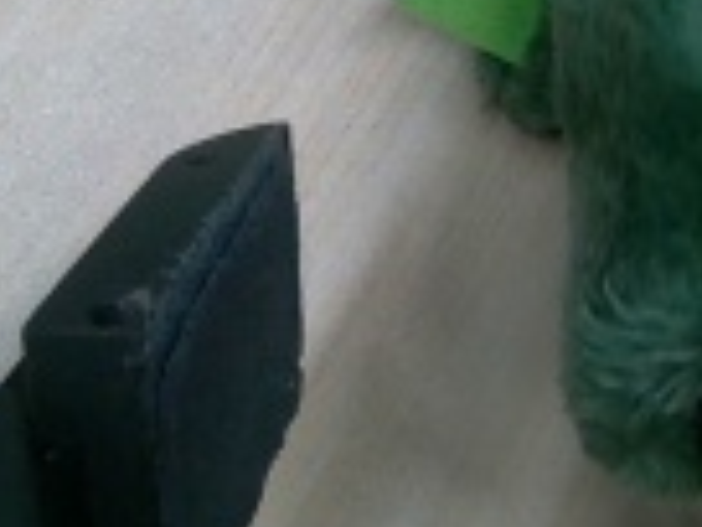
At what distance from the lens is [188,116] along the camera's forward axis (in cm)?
13.2

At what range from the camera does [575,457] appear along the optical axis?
0.124 meters

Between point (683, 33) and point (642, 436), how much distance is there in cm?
3.3

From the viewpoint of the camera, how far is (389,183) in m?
0.131

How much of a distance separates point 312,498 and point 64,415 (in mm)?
56

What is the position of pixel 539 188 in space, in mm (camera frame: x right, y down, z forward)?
(22, -9, 131)

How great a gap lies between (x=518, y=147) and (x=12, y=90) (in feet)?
0.190

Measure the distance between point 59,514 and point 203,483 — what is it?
1.0 centimetres

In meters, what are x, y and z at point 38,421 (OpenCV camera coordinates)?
(-0.018, 0.009, 0.071)

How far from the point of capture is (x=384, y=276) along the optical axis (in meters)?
0.128

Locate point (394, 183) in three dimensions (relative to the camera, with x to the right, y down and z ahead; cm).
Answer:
(0.5, -0.9, 13.1)

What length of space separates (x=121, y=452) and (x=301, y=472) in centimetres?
5.4

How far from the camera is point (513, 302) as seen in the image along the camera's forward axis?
0.419 ft

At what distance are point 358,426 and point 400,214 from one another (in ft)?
0.079

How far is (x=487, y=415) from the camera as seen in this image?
0.125 metres

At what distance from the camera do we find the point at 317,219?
0.425 ft

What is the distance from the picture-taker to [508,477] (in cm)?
12.3

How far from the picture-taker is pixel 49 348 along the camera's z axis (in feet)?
0.230
